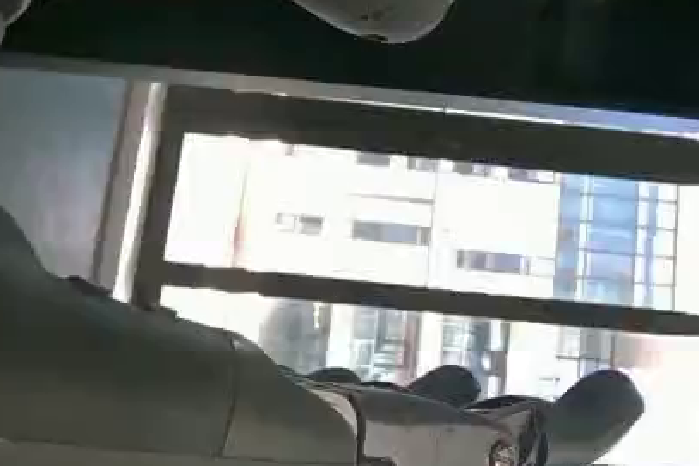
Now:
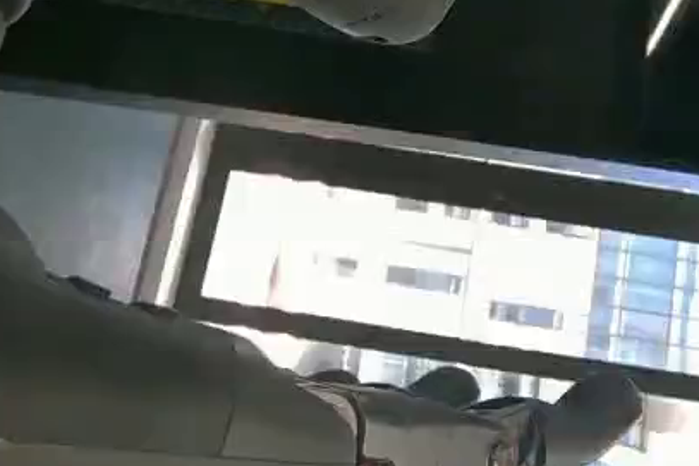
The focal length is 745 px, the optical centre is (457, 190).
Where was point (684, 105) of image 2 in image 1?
[631, 49]
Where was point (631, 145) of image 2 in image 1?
[581, 90]
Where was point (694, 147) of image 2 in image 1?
[642, 89]
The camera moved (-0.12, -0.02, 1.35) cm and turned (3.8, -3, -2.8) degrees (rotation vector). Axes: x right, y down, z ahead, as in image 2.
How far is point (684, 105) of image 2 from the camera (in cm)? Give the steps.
In image 1: (631, 49)
Lens distortion: small
Corrected for the turn = (631, 49) rotated by (-3.8, 3, 2.8) degrees = (676, 108)
Disparity in x = 676 − 684 = -8 px, too small to triangulate
Estimated depth ≈ 45.1 cm
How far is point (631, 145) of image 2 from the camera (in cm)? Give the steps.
In image 1: (581, 90)
Lens distortion: small
Corrected for the turn = (581, 90) rotated by (-3.8, 3, 2.8) degrees = (624, 146)
Disparity in x = 624 − 631 = -7 px, too small to triangulate
Estimated depth ≈ 44.6 cm
